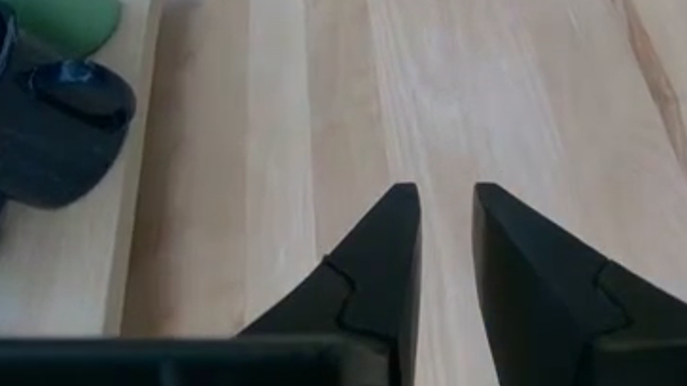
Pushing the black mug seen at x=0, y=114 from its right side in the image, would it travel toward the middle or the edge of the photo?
the edge

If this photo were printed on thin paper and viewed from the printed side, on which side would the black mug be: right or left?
left

